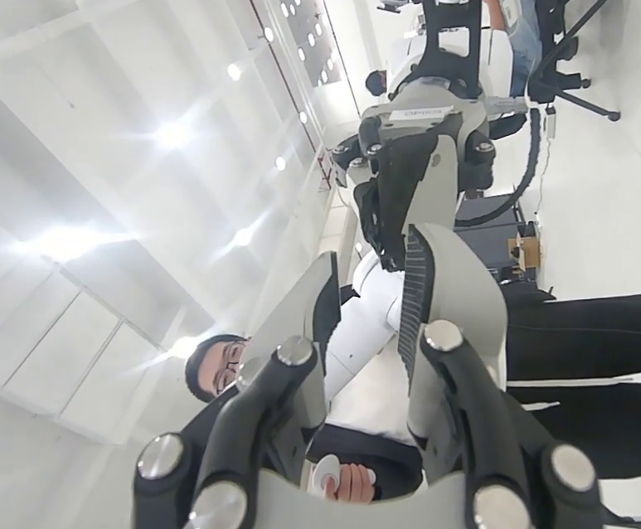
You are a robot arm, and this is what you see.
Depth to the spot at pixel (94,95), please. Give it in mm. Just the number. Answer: 3781
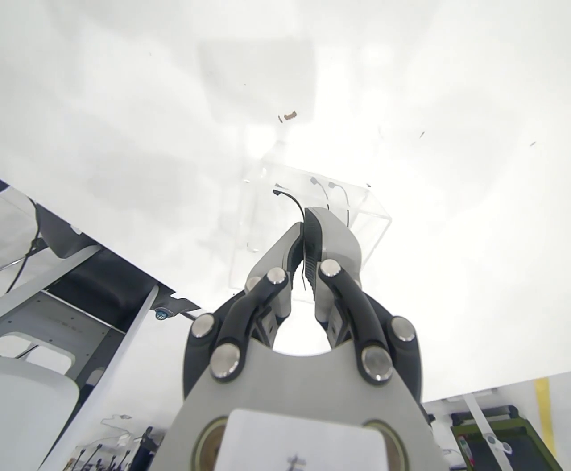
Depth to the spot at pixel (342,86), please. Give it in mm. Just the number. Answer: 121
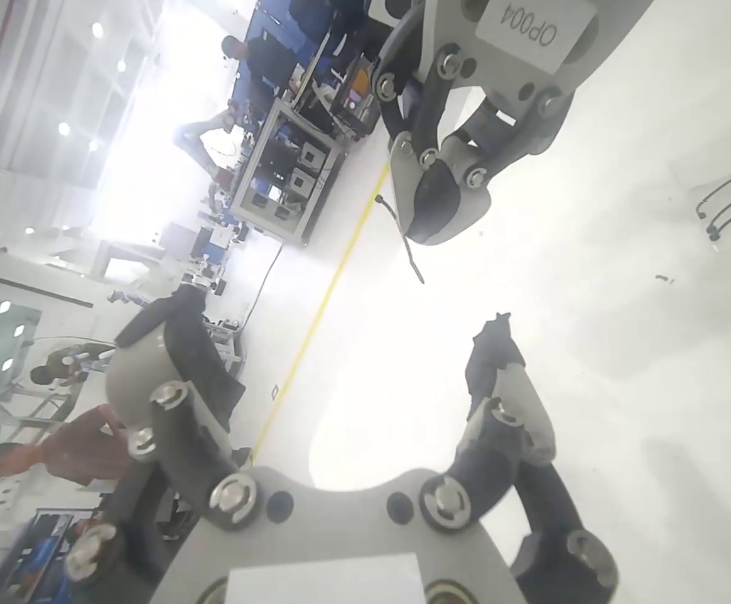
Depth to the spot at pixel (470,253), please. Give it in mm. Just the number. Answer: 437
